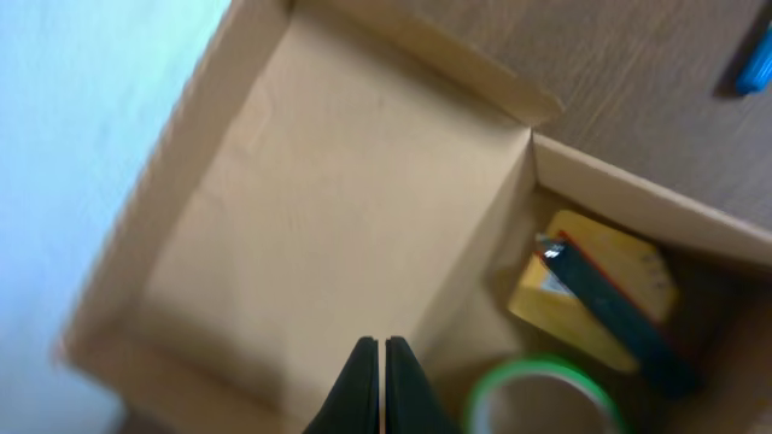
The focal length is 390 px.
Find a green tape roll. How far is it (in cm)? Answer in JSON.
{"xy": [534, 397], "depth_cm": 26.5}
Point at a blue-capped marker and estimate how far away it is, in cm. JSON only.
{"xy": [743, 86], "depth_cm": 23.9}
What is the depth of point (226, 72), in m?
0.166
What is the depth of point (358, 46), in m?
0.183
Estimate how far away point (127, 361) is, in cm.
18.3
